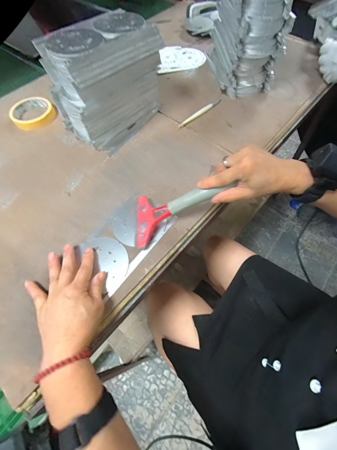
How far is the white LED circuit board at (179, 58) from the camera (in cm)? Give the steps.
Edge pixels: (158, 65), (206, 58)
Physical span ~ 14.3 cm
Apparent span = sqrt((206 - 158)**2 + (65 - 58)**2) = 49 px
Focal length ~ 220 px
Depth = focal length * physical span / apparent span = 220 * 14.3 / 49 = 64.2 cm
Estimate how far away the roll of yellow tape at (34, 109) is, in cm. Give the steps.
Edge pixels: (8, 113), (57, 113)
Physical span ~ 11.5 cm
Apparent span = 57 - 8 = 49 px
Depth = focal length * physical span / apparent span = 220 * 11.5 / 49 = 51.6 cm
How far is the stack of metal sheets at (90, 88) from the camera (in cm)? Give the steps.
Edge pixels: (72, 24), (117, 147)
Physical span ~ 27.3 cm
Apparent span = sqrt((117 - 72)**2 + (147 - 24)**2) = 131 px
Depth = focal length * physical span / apparent span = 220 * 27.3 / 131 = 45.8 cm
